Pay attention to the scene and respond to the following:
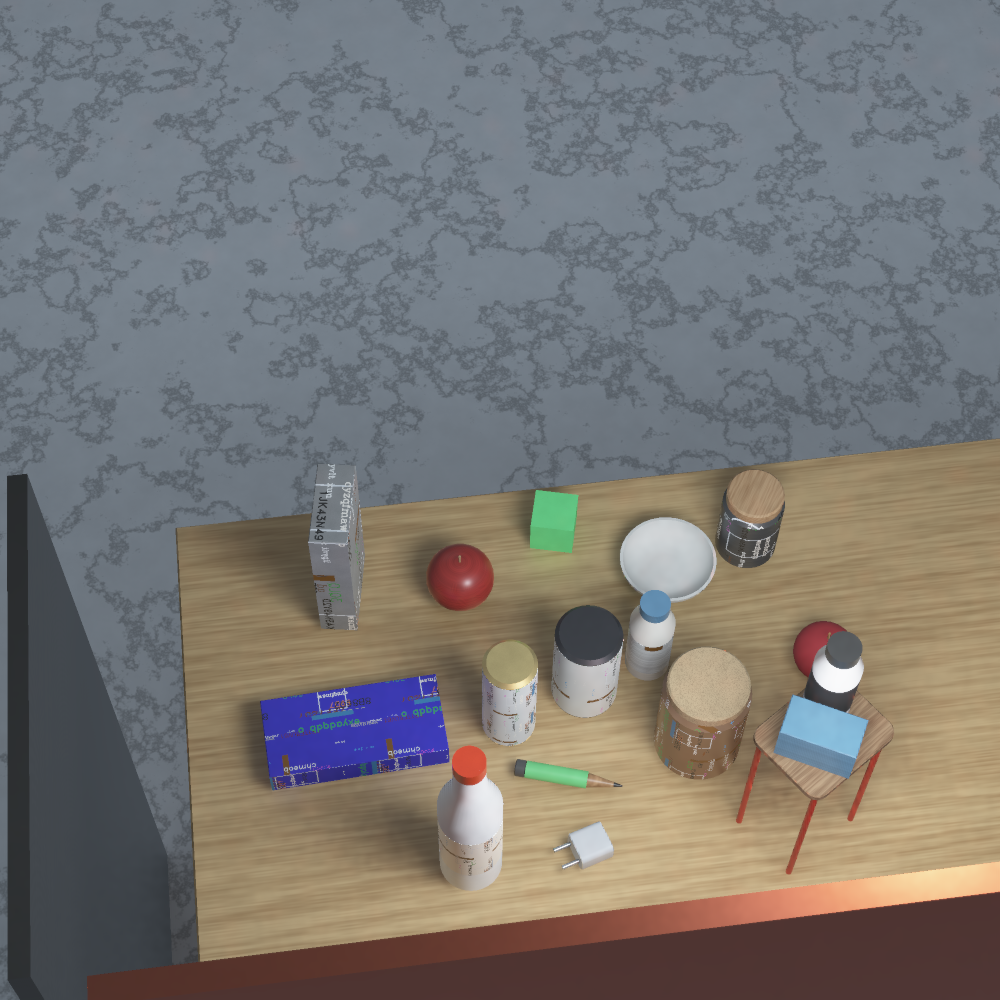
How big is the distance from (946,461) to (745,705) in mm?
456

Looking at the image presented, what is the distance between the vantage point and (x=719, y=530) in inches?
80.44

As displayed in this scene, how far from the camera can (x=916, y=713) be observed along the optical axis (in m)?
1.979

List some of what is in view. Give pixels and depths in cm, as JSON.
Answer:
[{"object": "bottle", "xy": [470, 823], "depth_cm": 175.0}, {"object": "box", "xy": [354, 732], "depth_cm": 192.9}]

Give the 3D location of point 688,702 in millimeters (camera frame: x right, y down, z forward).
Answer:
(176, 189, 1836)

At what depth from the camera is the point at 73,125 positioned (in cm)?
360.4

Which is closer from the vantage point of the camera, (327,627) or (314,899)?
(314,899)

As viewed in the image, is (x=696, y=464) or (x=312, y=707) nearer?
(x=312, y=707)

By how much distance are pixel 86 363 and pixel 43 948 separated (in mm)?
1684

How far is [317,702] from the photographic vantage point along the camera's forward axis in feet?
6.383

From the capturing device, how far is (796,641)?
1978 millimetres

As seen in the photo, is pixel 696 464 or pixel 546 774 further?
pixel 696 464

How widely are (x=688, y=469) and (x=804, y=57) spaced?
96.0 cm

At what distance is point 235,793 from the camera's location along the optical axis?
1.929 metres

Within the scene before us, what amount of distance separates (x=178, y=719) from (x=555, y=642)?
4.031 ft

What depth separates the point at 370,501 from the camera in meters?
3.181

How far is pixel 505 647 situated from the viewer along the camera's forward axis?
1865 millimetres

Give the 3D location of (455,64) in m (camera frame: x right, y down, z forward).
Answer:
(-0.083, -0.816, 3.690)
